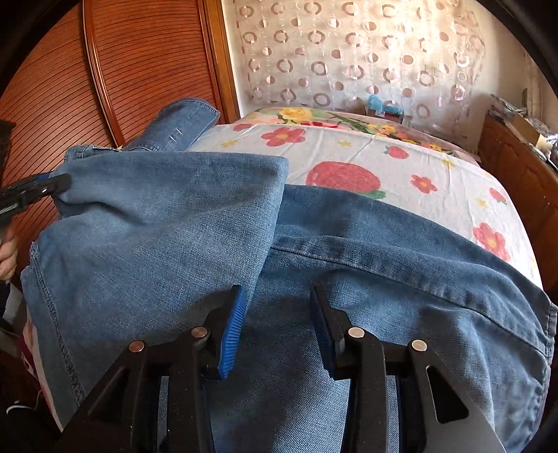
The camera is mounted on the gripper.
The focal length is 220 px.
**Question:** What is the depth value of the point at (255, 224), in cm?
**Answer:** 15.3 cm

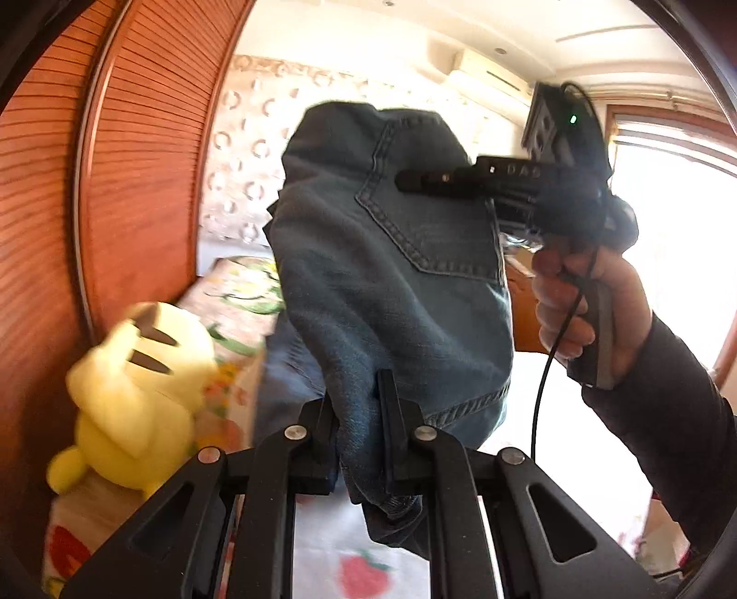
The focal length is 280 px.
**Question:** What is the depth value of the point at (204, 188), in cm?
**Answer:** 162.7 cm

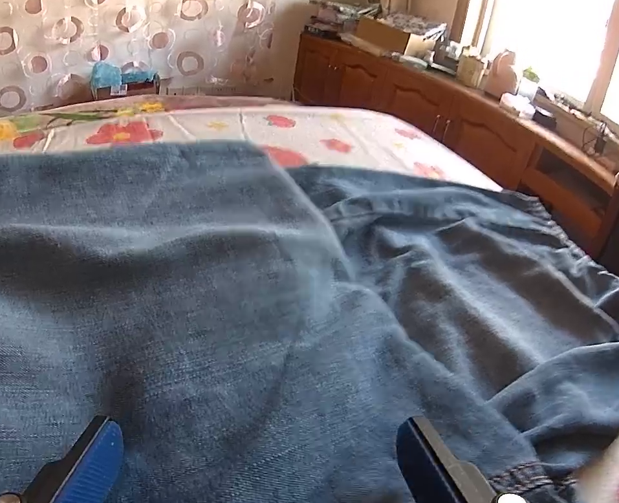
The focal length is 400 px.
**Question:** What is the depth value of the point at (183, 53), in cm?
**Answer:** 172.6 cm

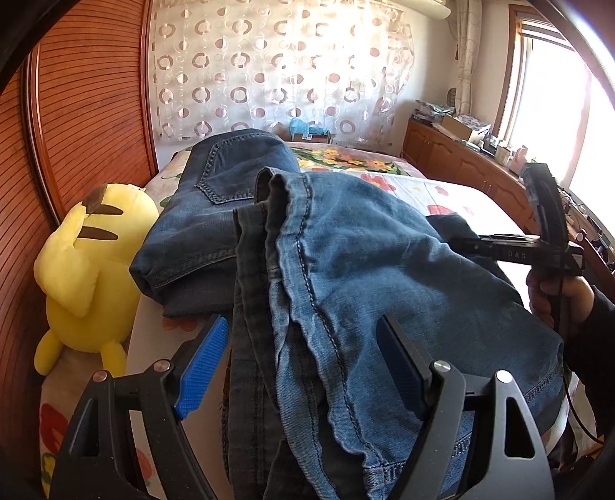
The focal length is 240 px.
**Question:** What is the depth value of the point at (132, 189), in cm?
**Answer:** 40.6 cm

